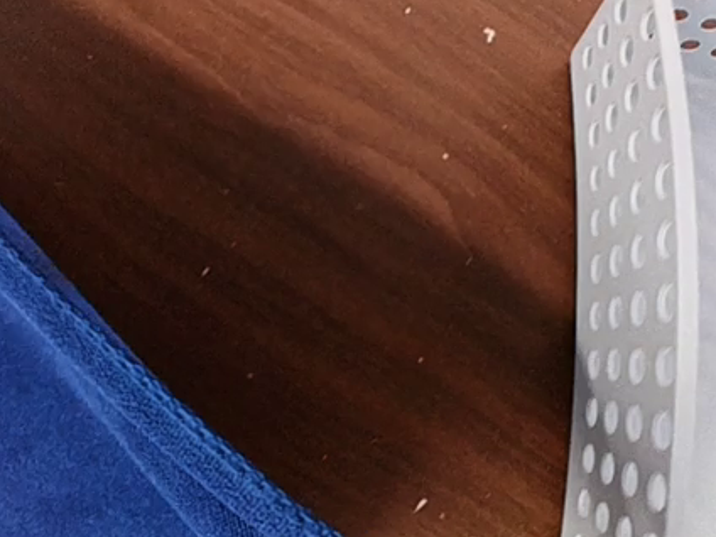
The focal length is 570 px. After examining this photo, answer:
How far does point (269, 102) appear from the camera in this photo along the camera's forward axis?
196mm

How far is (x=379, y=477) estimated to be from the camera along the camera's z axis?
182 mm

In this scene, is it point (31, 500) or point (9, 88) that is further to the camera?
point (9, 88)

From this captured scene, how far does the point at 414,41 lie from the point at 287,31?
0.047 meters

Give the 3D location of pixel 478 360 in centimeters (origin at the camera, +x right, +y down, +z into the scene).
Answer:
(4.0, 3.1, 18.7)

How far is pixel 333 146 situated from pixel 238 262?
2.02 inches

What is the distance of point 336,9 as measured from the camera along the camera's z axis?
202mm

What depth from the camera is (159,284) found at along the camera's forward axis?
187mm

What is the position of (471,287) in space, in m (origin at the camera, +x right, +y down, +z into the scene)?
(0.038, 0.006, 0.190)

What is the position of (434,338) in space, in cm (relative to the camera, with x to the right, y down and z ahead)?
(2.5, 2.3, 18.8)

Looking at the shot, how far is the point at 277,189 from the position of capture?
7.58 inches

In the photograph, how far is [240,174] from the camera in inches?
7.59

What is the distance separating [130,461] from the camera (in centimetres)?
17.8

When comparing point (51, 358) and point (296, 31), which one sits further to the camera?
point (296, 31)

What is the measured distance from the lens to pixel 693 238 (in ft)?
0.351

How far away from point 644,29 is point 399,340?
4.79 inches

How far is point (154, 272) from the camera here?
188 millimetres

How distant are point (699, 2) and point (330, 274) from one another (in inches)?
6.25

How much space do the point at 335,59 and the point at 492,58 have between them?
0.059 m

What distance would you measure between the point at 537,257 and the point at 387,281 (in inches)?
2.09
